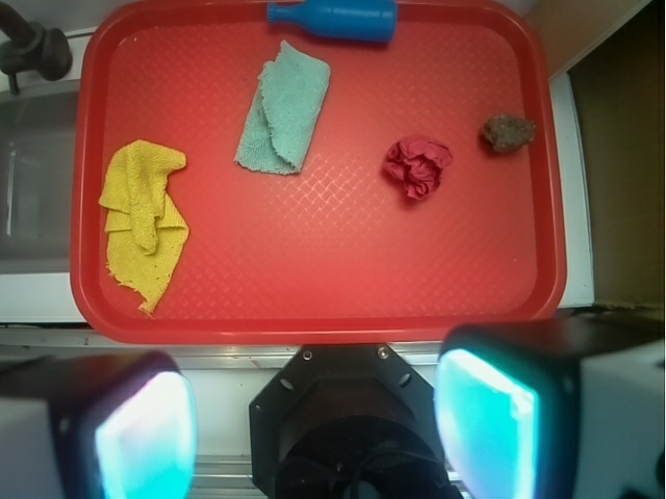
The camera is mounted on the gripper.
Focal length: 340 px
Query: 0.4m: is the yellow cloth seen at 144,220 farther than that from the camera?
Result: No
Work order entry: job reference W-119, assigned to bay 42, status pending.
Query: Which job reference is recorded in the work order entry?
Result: W-119
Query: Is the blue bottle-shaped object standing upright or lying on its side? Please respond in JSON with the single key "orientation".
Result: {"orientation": "lying on its side"}
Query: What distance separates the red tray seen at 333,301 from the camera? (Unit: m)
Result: 0.287m
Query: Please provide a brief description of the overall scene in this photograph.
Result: The photograph looks down on a red tray with a textured surface, which holds a yellow cloth, a pale green cloth, a crumpled red item, a small brown lump and a blue bottle-shaped object. Part of a sink and a dark tap is visible at the left. Dark gripper parts with glowing cyan areas appear along the lower edge.
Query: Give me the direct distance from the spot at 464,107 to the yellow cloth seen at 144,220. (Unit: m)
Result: 0.289m
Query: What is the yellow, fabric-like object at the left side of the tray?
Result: A yellow cloth
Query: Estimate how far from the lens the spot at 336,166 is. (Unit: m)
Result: 0.294m
